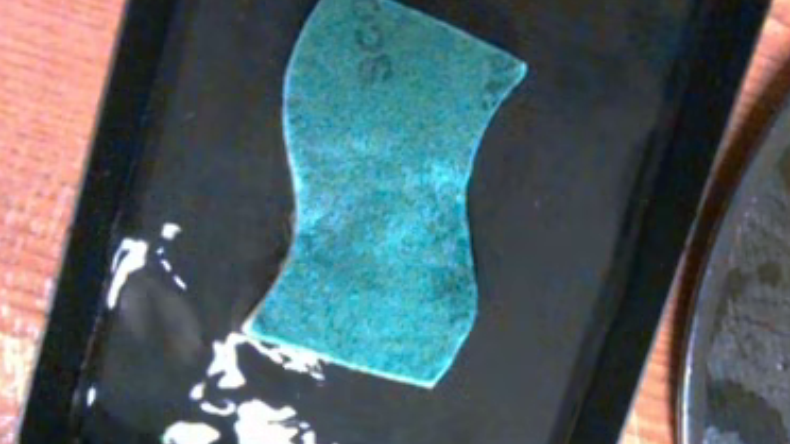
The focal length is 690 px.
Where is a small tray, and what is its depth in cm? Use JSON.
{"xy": [623, 5], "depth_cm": 25.1}
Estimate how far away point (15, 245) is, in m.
0.229
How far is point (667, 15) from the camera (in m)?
0.256
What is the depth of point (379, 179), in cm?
23.9
